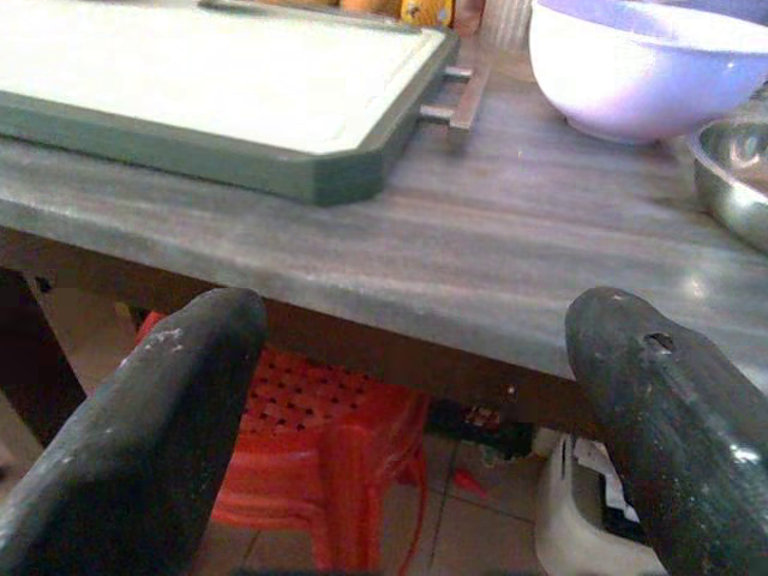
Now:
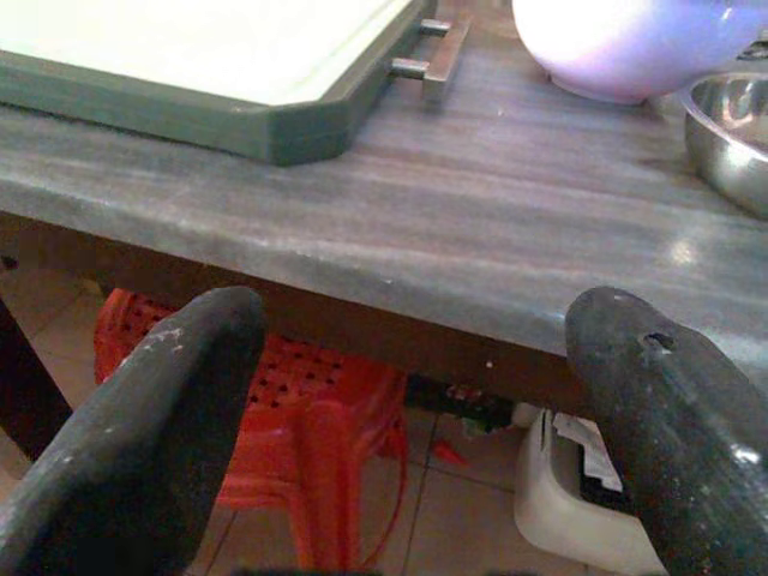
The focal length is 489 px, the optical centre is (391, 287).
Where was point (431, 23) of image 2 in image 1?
[453, 70]
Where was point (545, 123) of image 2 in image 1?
[562, 163]
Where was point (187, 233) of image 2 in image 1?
[242, 268]
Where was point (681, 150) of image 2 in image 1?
[690, 189]
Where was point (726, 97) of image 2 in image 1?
[733, 141]
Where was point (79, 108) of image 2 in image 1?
[144, 155]
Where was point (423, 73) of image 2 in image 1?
[448, 120]
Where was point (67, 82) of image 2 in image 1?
[136, 133]
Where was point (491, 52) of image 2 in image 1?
[510, 96]
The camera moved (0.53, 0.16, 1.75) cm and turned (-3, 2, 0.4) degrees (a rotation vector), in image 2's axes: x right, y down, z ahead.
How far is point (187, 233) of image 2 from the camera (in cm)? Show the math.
In image 1: (242, 268)
Lens distortion: small
Without the rotation = (242, 268) rotated by (3, -2, -0.4) degrees = (222, 243)
Disparity in x = 222 - 187 = 35 px
Pixels from centre = 222 - 391 = -169 px
Depth = (focal length · move right - pixels from centre · move ahead) / disparity = (489 · 0.53 - (-169) · 1.75) / 35 = (259.17 - (-295.75)) / 35 = 554.92 / 35 = 15.9 cm
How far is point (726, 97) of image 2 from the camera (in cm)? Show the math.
In image 1: (733, 141)
Lens distortion: small
Without the rotation = (733, 141) rotated by (3, -2, -0.4) degrees = (713, 114)
Disparity in y = 114 - 97 = 17 px
Pixels from centre = 114 - 287 = -173 px
Depth = (focal length · move down - pixels from centre · move ahead) / disparity = (489 · 0.16 - (-173) · 1.75) / 17 = (78.24 - (-302.75)) / 17 = 380.99 / 17 = 22.4 cm
